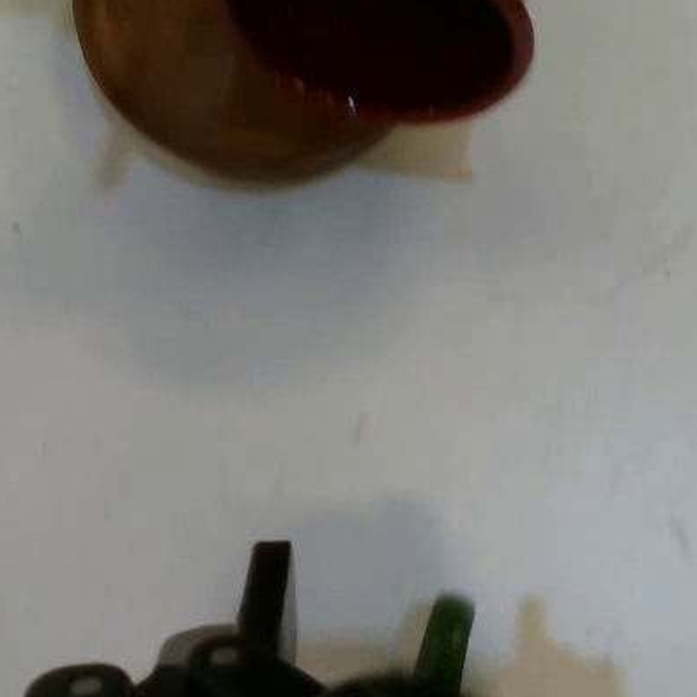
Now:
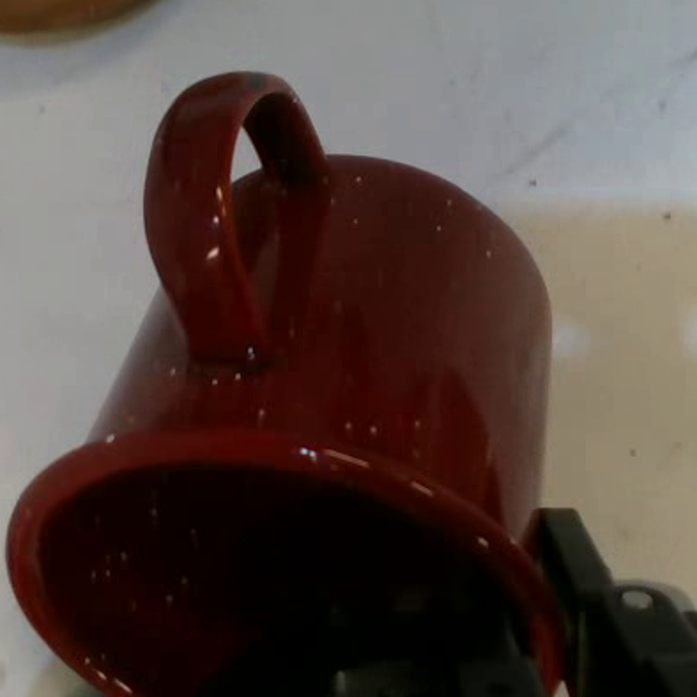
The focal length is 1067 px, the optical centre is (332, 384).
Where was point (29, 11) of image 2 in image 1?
[268, 148]
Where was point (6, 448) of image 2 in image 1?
[234, 496]
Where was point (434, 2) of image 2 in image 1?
[585, 134]
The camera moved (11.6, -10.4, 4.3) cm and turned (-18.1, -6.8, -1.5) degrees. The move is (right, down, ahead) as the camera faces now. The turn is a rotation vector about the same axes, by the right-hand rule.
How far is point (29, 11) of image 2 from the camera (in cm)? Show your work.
Same point in image 1: (268, 148)
Lens distortion: small
Corrected for the turn = (268, 148) rotated by (18.1, 6.8, 1.5) degrees = (408, -247)
Parallax in x = 408 - 29 = 379 px
Pixels from centre = 408 - 332 = 76 px
Depth = (focal length * move right - pixels from centre * move ahead) / parallax = (1067 * 11.6 - 76 * 4.3) / 379 = (12377.2 - 326.8) / 379 = 12050.4 / 379 = 31.8 cm
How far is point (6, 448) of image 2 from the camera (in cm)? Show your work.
Same point in image 1: (234, 496)
Lens distortion: small
Corrected for the turn = (234, 496) rotated by (18.1, 6.8, 1.5) degrees = (363, 154)
Parallax in x = 363 - 6 = 357 px
Pixels from centre = 363 - 332 = 31 px
Depth = (focal length * move right - pixels from centre * move ahead) / parallax = (1067 * 11.6 - 31 * 4.3) / 357 = (12377.2 - 133.3) / 357 = 12243.9 / 357 = 34.3 cm
